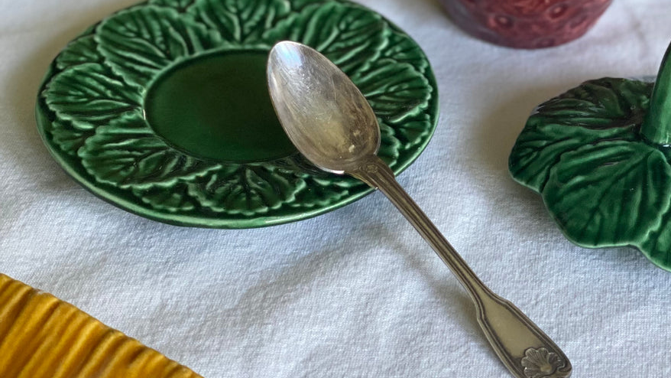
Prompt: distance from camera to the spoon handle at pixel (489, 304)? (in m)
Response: 0.561 m.

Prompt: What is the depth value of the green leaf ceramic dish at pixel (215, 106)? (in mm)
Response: 626 mm.

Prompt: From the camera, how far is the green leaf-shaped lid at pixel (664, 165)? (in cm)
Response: 57.7 cm.

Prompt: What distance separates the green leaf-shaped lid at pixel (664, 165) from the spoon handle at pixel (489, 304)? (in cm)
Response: 7.5 cm.

